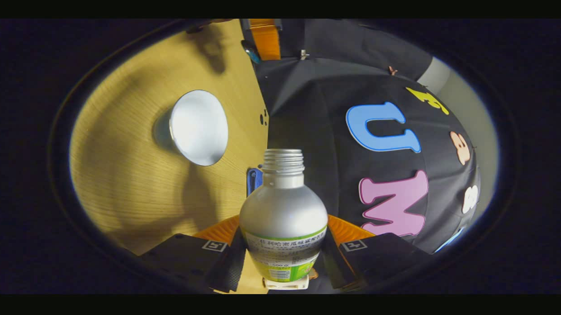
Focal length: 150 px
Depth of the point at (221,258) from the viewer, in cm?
Close to 5.2cm.
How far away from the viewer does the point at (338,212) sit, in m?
Estimated at 0.440m.
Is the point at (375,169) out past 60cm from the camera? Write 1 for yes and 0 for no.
0
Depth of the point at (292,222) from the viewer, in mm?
Approximately 74mm.
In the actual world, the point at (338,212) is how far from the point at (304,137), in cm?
Close to 35.6cm.
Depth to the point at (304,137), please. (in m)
I'd estimate 0.575m.
